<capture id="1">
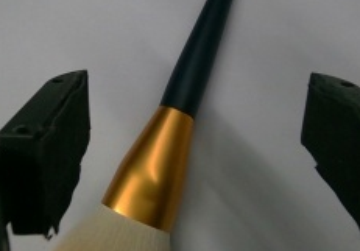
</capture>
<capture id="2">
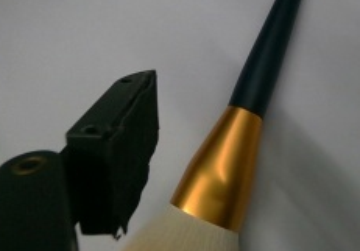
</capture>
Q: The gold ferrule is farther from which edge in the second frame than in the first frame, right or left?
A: left
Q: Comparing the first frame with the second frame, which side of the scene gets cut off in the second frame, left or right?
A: right
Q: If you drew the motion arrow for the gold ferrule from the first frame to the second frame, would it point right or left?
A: right
